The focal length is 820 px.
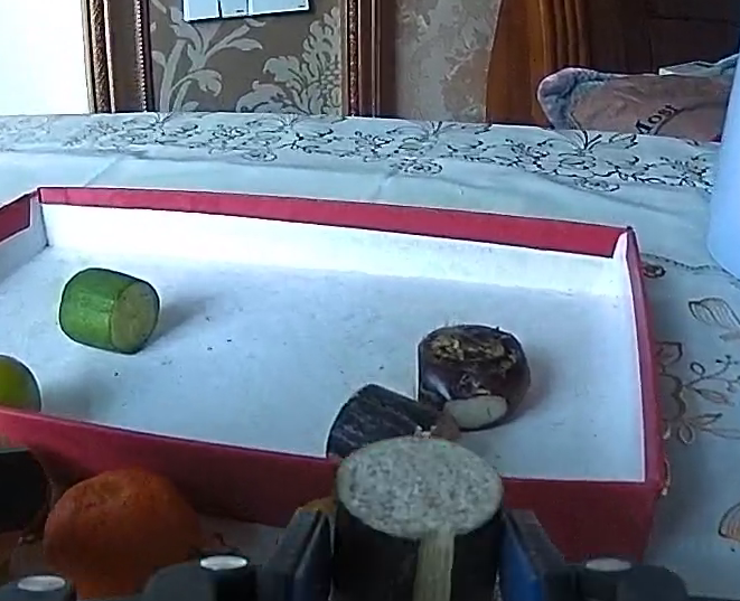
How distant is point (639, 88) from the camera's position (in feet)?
3.784

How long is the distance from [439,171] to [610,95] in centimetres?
68.0

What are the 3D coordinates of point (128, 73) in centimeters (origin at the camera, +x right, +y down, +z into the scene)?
(-30.8, -28.8, 100.2)

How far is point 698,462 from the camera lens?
0.272m

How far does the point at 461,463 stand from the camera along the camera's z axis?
0.143m

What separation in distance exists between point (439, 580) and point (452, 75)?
1261 millimetres

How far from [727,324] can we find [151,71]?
0.854 m

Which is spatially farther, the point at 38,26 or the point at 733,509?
the point at 38,26

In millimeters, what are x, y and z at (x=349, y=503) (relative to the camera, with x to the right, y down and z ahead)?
(-3, 33, 136)

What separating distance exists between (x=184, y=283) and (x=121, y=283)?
0.069 metres

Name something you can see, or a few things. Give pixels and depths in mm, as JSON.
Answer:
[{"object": "tray", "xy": [607, 421], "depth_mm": 294}]

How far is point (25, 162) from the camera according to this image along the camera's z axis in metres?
0.609

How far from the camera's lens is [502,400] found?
0.283 meters

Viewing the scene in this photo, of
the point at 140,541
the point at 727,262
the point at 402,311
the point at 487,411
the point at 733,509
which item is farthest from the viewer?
the point at 727,262

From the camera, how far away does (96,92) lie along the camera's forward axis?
3.250 ft

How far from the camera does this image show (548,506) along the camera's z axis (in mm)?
219

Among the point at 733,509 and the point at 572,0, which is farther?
the point at 572,0

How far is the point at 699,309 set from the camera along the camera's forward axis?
37.4 centimetres
